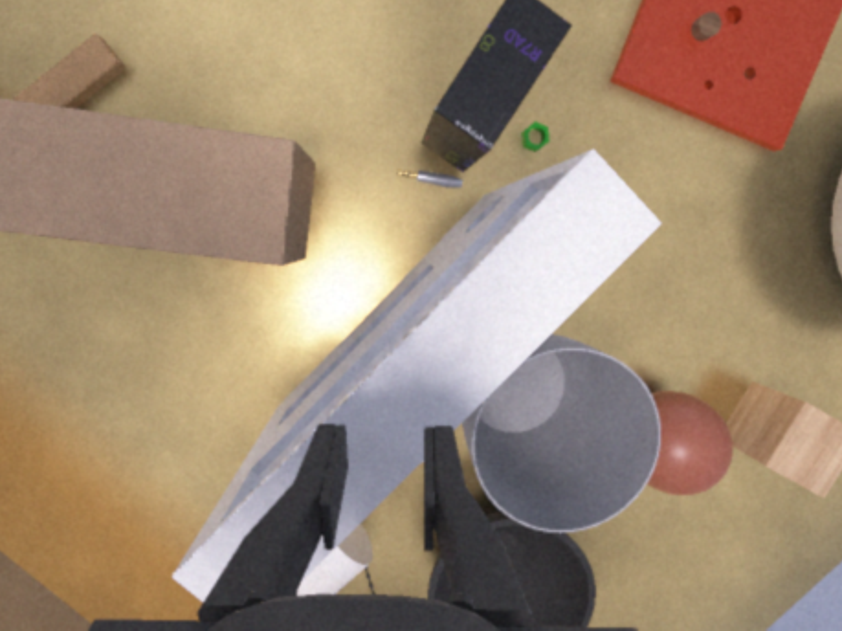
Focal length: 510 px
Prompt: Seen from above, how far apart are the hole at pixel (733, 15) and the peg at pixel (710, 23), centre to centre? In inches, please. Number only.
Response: 1

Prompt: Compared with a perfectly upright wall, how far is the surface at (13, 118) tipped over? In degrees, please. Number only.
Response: 90

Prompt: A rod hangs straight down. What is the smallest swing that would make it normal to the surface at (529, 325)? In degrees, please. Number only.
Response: 0

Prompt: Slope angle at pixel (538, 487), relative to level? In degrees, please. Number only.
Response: 85

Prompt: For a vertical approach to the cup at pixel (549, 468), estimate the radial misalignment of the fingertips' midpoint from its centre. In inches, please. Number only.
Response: 4

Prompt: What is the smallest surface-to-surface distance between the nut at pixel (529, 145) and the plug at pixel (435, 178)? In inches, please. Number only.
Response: 2

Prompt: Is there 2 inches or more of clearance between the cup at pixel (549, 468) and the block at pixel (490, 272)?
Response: No

